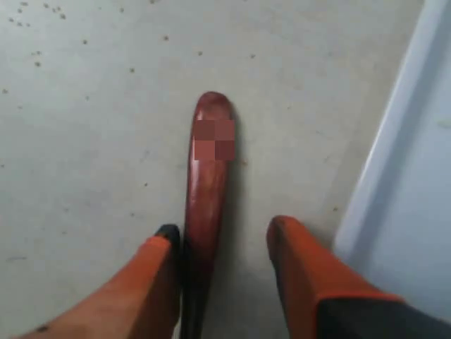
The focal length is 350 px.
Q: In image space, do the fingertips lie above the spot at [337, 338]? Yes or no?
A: yes
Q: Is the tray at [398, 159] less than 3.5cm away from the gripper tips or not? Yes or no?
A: no
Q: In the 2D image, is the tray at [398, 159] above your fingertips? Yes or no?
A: yes
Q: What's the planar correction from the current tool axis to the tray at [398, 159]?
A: 5.8cm right, then 3.0cm up
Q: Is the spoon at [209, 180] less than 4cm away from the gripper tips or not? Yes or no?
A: yes
